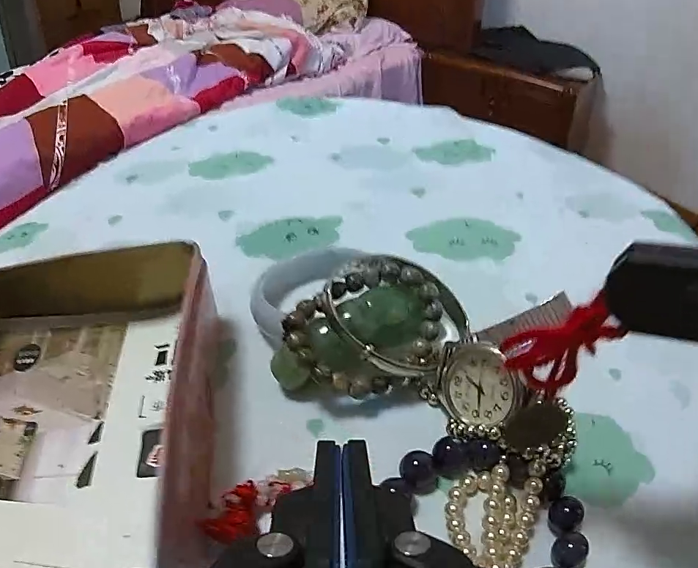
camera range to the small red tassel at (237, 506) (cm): 13.8
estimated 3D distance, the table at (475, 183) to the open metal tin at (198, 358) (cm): 24.1
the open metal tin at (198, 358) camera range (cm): 16.7
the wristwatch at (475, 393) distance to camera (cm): 16.4
